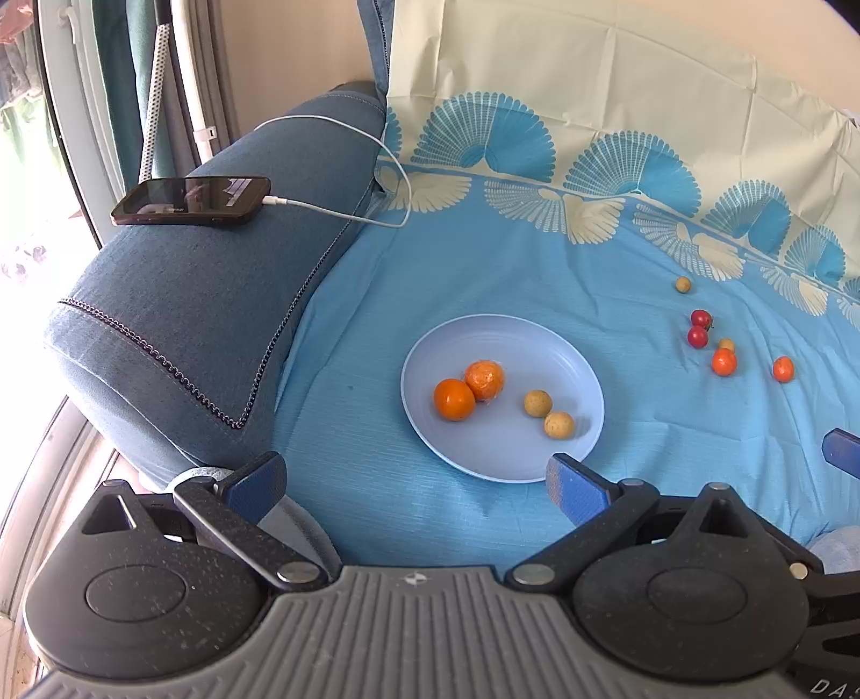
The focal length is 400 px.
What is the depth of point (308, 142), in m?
0.46
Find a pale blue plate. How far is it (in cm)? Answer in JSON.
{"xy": [559, 351], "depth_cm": 41.0}
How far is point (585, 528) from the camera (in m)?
0.07
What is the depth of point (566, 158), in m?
0.63
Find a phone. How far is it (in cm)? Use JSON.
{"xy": [190, 200], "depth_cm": 31.1}
